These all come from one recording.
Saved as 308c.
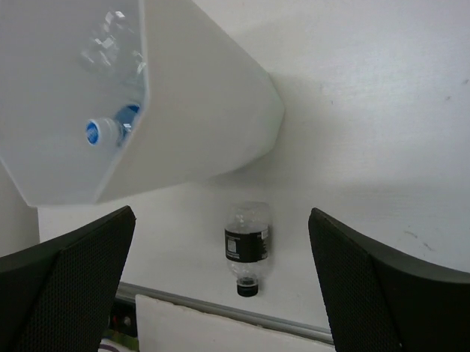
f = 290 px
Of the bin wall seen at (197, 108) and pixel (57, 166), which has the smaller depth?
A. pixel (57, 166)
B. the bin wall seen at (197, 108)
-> B
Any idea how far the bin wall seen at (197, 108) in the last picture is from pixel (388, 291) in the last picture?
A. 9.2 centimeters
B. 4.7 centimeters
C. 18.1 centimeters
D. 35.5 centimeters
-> C
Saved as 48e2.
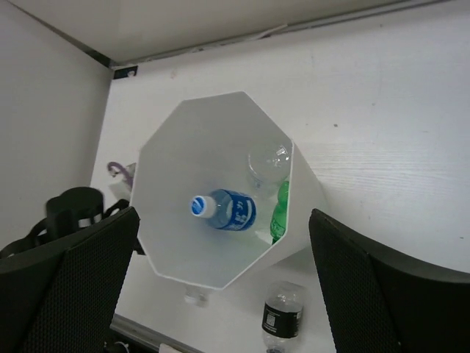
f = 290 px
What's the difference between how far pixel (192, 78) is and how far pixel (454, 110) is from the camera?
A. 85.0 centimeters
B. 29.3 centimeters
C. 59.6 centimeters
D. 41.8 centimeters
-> B
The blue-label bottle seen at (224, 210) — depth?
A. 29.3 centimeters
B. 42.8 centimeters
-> B
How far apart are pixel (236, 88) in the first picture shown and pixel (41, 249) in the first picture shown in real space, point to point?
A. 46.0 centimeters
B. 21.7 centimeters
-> B
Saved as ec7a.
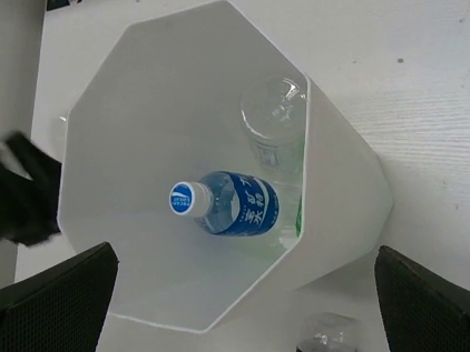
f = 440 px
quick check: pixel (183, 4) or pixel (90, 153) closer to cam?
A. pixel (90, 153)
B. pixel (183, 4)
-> A
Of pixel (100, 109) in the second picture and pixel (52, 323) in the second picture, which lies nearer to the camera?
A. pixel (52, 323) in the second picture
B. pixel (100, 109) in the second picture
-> A
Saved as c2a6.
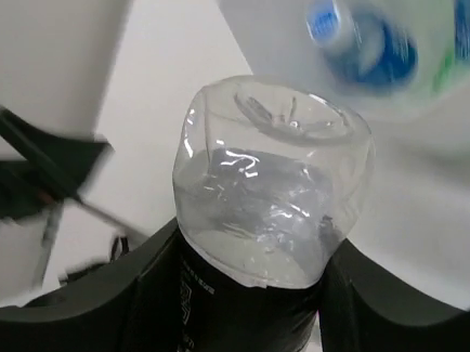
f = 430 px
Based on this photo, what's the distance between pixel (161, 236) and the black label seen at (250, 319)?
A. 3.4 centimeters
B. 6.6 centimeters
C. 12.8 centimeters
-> A
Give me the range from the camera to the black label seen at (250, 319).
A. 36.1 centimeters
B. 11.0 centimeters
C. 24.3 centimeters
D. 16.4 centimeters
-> B
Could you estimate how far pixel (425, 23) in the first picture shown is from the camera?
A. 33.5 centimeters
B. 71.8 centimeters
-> A
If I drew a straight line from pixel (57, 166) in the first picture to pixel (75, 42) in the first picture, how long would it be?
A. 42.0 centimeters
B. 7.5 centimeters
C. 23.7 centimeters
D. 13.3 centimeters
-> D
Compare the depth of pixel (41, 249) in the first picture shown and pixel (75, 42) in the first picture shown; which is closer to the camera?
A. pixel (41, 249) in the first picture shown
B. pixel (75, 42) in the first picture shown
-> A
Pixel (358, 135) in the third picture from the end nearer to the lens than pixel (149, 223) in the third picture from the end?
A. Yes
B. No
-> B
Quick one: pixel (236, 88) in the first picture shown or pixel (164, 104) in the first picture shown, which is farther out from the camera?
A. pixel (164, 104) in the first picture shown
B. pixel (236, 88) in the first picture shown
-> B
